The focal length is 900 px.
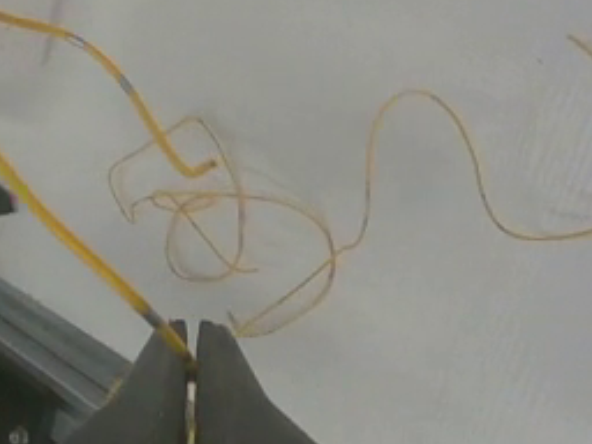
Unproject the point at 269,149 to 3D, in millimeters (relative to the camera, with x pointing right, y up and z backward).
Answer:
(-15, 39, -482)

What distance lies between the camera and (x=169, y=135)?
1.720 feet

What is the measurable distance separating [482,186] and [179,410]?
1.077 ft

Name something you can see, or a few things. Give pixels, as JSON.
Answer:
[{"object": "yellow cable", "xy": [72, 243]}]

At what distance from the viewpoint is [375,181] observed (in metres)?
0.444

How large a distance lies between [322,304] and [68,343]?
7.99 inches

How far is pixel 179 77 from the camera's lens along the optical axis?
0.520m

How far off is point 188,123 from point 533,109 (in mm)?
200

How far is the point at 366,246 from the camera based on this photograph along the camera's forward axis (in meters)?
0.446

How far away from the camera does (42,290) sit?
1.942 ft

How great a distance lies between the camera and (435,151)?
0.425 meters

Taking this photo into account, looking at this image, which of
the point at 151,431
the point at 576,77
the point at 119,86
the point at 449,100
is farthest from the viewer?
the point at 119,86

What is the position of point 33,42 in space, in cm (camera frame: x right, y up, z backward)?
(-16.9, 11.5, -56.8)

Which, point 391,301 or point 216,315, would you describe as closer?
point 391,301

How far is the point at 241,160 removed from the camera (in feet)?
1.616

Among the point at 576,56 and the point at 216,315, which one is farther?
the point at 216,315

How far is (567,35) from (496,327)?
128 mm

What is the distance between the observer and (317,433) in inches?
18.16
